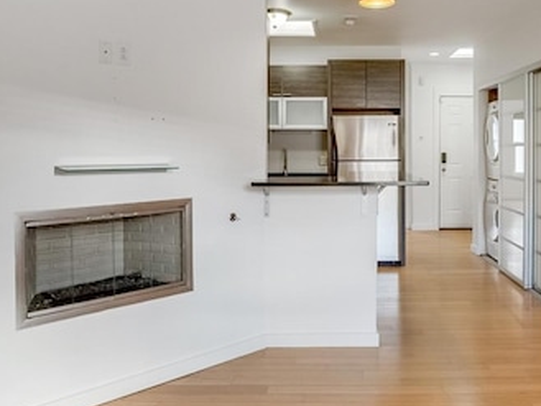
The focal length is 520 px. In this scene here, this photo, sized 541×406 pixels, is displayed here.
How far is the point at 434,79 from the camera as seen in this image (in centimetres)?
733

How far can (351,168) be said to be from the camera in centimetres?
574

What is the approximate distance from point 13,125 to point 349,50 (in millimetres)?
4306

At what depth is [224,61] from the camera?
10.4 ft

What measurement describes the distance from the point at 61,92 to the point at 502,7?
3652mm

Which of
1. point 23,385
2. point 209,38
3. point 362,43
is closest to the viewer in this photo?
point 23,385

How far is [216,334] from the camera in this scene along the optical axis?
3276 mm

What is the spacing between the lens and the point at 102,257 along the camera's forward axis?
2.92 meters

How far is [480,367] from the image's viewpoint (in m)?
3.06

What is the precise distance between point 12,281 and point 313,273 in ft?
5.66

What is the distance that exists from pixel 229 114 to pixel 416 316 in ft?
6.92

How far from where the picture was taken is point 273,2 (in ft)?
14.2

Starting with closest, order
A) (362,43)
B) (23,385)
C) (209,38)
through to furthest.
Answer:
(23,385) → (209,38) → (362,43)

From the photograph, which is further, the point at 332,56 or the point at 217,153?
the point at 332,56

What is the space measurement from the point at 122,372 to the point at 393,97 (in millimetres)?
4075

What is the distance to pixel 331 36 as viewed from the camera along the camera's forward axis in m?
5.53

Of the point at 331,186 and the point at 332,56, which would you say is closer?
the point at 331,186

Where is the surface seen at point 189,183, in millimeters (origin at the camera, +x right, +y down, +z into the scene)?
(-455, -122, 3090)

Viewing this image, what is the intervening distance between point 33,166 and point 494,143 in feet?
14.9

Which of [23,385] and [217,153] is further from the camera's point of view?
[217,153]

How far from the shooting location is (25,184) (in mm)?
2539

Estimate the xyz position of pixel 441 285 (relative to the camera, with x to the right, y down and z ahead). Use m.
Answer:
(1.60, 0.76, 4.83)

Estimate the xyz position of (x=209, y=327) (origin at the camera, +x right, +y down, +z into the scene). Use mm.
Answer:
(-347, 731, 3244)
